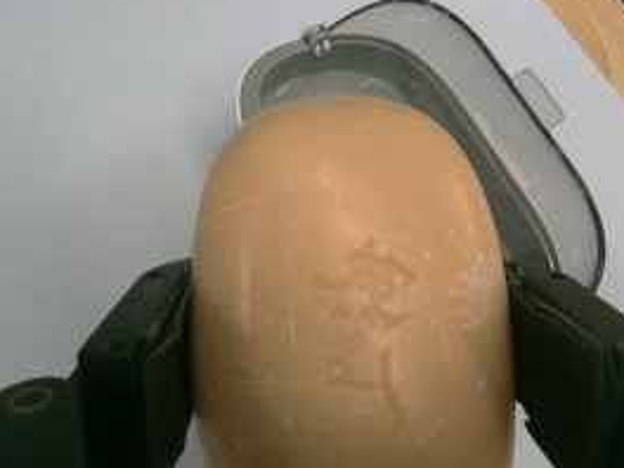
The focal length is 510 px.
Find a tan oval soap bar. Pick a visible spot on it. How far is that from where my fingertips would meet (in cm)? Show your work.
Where the fingertips would meet: pixel (346, 306), depth: about 11.2 cm
Tan oval soap bar: pixel (353, 348), depth: about 7.3 cm
Ahead = object depth - fingertip depth = 7.3 - 11.2 = -3.9 cm
Right of the fingertips: about -0.2 cm
Down from the fingertips: about 0.3 cm
Straight-line distance = sqrt(ahead^2 + right^2 + down^2) = sqrt((-3.9)^2 + (-0.2)^2 + 0.3^2) = 3.9 cm
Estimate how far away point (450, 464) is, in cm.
7.4
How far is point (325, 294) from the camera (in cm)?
7.5
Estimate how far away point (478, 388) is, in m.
0.078
